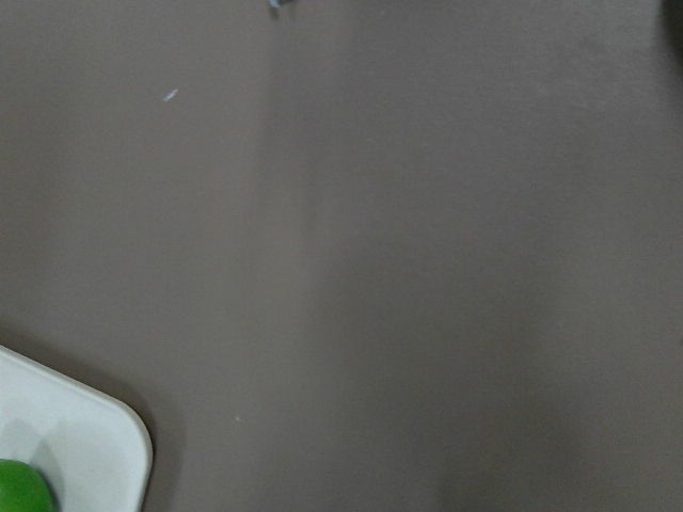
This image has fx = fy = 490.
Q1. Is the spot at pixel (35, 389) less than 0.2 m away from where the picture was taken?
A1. no

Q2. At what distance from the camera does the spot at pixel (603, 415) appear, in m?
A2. About 0.246 m from the camera.

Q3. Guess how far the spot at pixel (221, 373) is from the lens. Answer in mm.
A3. Estimated at 304 mm.

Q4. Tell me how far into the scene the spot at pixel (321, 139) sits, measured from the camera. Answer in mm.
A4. About 275 mm from the camera.

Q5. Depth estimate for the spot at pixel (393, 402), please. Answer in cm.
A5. That's 27.5 cm.

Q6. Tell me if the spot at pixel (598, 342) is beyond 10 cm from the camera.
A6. yes

